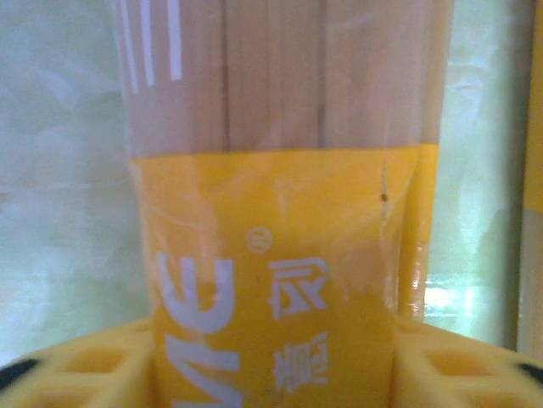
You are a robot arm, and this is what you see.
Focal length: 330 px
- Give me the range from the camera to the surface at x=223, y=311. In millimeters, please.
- 52 millimeters
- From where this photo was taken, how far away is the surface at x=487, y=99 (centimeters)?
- 8.6 centimeters
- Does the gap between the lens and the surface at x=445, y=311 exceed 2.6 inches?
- yes
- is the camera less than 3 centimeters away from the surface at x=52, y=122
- no
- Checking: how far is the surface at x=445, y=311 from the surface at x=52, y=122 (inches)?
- 4.6 inches
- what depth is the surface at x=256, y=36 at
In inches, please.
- 1.9 inches
